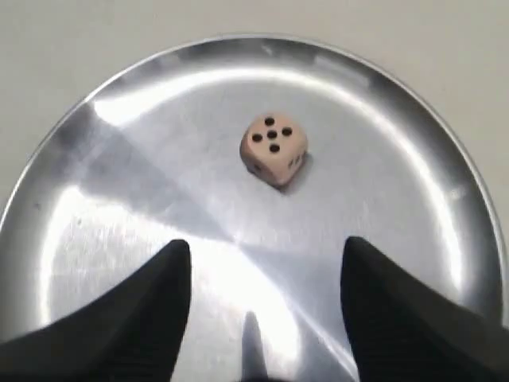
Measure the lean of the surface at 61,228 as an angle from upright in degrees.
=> 79
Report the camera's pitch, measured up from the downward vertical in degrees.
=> 23
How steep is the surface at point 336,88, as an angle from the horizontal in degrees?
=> 16
